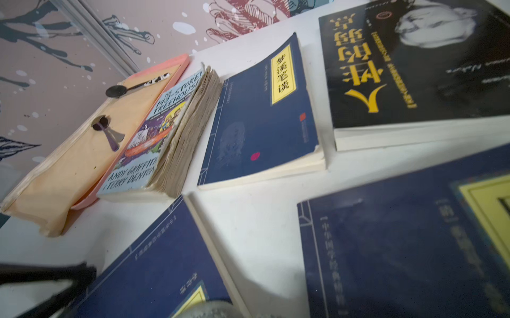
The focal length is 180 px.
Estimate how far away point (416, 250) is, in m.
0.09
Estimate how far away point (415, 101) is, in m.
0.12
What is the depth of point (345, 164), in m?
0.14
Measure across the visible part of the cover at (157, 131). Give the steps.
Real span ≈ 18.5 cm
Edges: (120, 192), (195, 73)
Span in pixels = √((195 - 120)² + (192 - 73)²) = 141 px
